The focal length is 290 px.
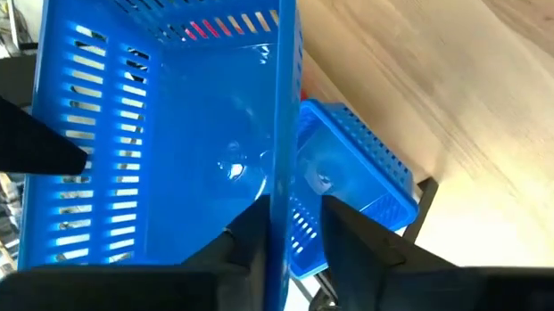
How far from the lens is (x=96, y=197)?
0.172 meters

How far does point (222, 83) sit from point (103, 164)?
89 mm

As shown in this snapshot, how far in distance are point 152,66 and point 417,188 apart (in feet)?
0.820

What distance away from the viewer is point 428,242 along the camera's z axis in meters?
0.316

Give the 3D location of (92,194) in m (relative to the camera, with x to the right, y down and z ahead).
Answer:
(-0.110, 0.023, 0.170)

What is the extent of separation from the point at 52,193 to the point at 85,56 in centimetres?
7.8

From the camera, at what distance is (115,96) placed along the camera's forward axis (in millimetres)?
181

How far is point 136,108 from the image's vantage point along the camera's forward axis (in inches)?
7.55

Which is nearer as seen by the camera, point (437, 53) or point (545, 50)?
point (545, 50)

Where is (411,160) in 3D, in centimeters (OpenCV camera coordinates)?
(13.7, 0.5, 29.4)

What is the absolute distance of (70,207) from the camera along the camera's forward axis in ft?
0.522

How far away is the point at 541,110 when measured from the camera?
22.0 cm

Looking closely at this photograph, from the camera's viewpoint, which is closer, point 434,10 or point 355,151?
point 355,151

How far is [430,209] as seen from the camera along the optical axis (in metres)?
0.301

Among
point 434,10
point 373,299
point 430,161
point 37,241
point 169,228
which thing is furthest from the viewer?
point 430,161

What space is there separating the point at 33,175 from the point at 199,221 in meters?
0.089

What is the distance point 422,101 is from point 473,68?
4.6cm

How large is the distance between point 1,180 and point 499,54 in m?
4.028

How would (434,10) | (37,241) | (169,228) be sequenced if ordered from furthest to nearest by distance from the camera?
(434,10)
(169,228)
(37,241)

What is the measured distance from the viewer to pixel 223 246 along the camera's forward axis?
6.6 cm

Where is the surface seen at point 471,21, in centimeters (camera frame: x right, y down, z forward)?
(15.2, -10.5, 22.5)

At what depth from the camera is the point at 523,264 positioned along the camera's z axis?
26.7 cm

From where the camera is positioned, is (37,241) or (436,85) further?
(436,85)
